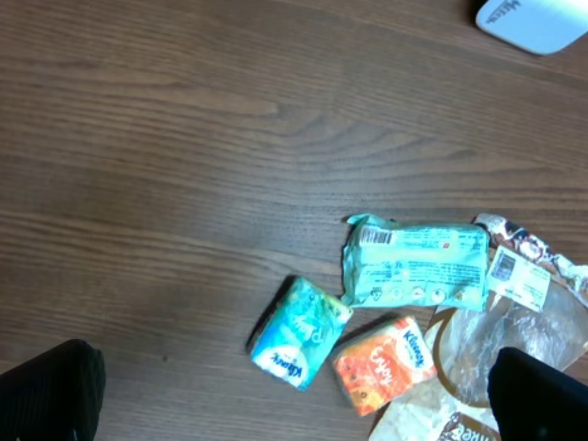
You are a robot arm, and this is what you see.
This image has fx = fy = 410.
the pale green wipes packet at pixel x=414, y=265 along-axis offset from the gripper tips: 211 mm
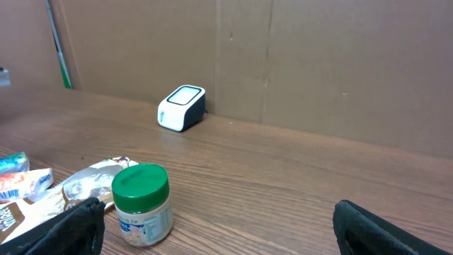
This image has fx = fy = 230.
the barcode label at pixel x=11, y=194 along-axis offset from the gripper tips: 190 mm
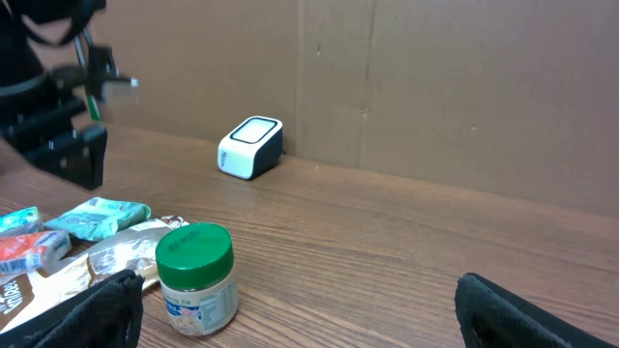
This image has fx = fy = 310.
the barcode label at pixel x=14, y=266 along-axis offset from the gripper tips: 190 mm
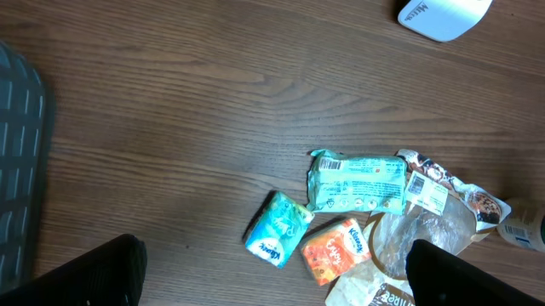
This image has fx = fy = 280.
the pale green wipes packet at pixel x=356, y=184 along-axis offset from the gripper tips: 211 mm
